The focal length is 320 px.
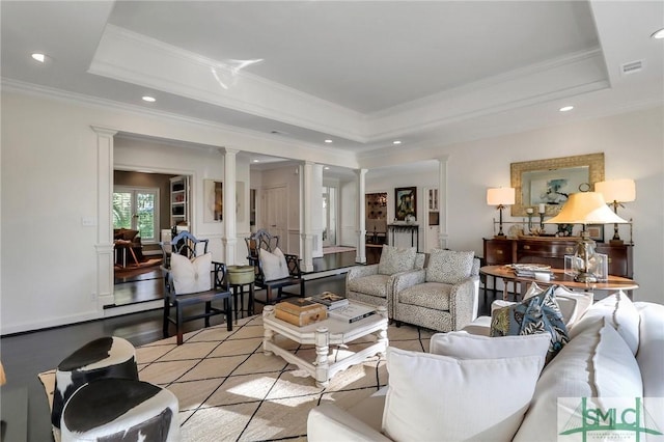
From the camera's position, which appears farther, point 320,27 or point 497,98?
point 497,98

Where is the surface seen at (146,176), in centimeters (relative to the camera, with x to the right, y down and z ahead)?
(-545, -130, 939)

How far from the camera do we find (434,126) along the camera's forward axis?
5.01 meters

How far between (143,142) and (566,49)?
21.9ft

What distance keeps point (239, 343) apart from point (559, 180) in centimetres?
473

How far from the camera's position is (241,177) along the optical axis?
23.6 ft

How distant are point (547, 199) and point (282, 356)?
4.32 m

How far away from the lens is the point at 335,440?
1.03 meters

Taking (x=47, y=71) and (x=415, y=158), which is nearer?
(x=47, y=71)

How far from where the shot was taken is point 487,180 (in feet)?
17.3

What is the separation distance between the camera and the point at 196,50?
3572 mm

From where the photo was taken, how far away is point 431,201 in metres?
9.68

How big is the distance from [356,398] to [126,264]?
7.46 meters

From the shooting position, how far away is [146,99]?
3764 millimetres

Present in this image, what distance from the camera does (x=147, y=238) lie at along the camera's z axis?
959 centimetres

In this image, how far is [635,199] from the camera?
396 centimetres

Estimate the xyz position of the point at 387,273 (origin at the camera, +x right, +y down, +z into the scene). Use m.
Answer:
(0.72, 0.68, 4.16)

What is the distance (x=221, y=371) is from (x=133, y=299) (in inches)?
105

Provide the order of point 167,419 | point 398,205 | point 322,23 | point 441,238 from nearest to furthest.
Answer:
1. point 167,419
2. point 322,23
3. point 441,238
4. point 398,205

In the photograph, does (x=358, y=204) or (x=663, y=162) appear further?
(x=358, y=204)

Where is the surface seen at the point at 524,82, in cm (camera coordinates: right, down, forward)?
(245, -177, 407)

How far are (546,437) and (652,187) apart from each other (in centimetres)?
466

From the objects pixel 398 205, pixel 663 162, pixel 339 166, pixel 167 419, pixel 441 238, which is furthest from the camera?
pixel 398 205
